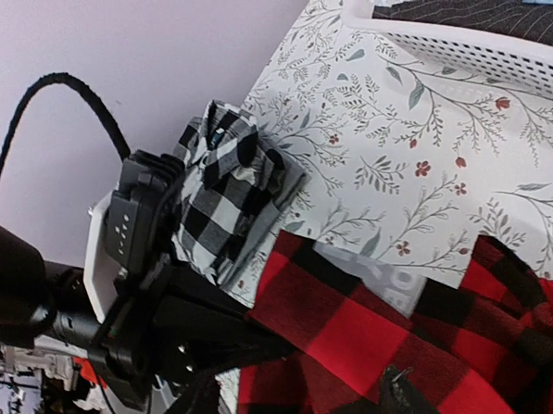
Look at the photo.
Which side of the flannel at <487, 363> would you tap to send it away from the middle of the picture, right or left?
left
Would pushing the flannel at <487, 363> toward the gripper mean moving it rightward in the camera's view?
no
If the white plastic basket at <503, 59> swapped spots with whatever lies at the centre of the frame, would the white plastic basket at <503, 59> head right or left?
left
